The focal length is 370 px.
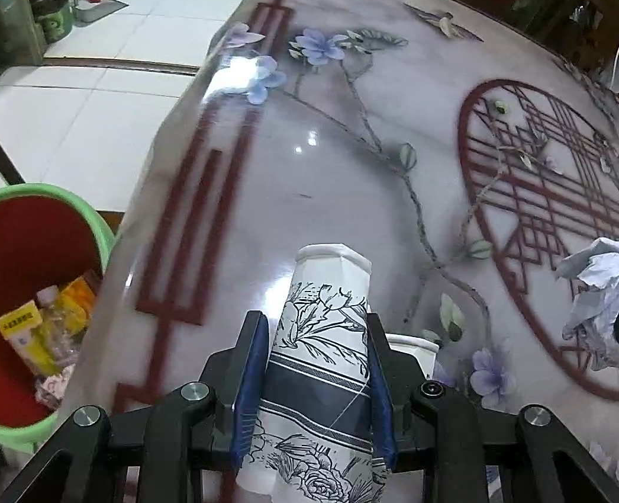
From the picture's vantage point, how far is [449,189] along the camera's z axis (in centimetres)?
28.0

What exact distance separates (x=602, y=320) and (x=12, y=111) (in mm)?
1685

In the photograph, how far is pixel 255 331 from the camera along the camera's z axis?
0.354 ft

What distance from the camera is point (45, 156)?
3.199 ft

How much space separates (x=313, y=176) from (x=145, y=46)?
148.9 centimetres

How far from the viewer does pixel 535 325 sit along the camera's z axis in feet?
0.805

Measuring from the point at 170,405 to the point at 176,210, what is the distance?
16.6 centimetres

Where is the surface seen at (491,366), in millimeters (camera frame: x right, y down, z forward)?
(127, 82, 223)

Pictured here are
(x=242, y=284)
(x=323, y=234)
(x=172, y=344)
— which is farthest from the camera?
(x=323, y=234)

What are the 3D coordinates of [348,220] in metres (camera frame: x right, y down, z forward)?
(0.027, -0.021, 0.245)

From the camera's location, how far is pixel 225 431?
7.2cm

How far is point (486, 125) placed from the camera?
13.11 inches

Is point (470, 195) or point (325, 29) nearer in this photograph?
point (470, 195)

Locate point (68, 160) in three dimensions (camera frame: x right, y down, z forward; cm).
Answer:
(-80.7, -28.9, 99.2)

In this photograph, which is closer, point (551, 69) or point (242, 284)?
point (242, 284)

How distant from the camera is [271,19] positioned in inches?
12.95

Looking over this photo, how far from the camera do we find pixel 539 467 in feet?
0.169

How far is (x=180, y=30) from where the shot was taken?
1355mm

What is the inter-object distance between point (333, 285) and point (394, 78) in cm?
29.8

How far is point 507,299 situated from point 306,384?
8.58 inches

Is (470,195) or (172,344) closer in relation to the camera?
(172,344)

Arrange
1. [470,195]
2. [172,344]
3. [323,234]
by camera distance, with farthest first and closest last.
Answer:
[470,195], [323,234], [172,344]

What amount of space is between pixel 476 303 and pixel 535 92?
1.213 feet
